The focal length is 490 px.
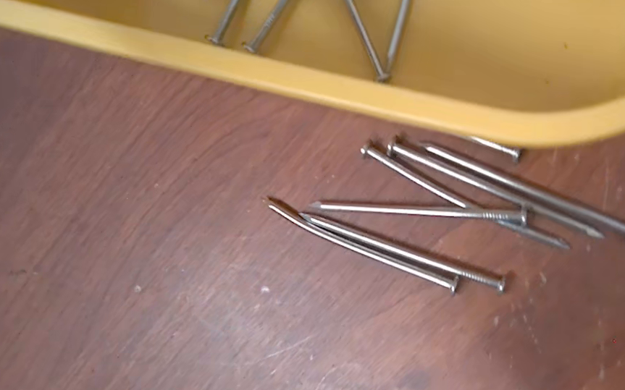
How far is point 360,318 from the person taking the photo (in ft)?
0.553

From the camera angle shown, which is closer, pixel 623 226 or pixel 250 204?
pixel 623 226

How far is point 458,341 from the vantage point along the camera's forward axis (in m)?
0.155

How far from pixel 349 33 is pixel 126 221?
106 millimetres

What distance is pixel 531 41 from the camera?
0.490 ft

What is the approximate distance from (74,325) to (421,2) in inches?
6.79

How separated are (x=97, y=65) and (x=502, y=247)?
0.161m

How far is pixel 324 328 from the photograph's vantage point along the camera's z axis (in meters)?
0.174

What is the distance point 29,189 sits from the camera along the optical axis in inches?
8.79

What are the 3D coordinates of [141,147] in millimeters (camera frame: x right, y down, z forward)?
(-60, -14, 204)

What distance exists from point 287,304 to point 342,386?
3.4cm

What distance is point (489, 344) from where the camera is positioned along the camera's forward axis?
151 mm

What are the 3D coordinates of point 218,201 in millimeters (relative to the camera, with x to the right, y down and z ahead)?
(-32, 3, 191)

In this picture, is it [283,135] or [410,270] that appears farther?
[283,135]

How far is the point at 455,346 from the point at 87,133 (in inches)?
6.12

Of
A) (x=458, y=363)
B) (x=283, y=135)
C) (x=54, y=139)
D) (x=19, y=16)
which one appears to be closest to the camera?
(x=19, y=16)

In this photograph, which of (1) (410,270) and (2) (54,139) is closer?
(1) (410,270)

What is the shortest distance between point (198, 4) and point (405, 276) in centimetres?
11.2

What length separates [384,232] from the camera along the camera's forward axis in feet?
0.547

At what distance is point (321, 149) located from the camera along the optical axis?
0.580ft

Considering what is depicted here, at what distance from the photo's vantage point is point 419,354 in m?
0.160

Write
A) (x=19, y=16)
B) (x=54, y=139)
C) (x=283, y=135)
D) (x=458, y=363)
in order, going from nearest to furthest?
(x=19, y=16)
(x=458, y=363)
(x=283, y=135)
(x=54, y=139)

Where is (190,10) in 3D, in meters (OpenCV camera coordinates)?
(-0.039, -0.058, 0.194)
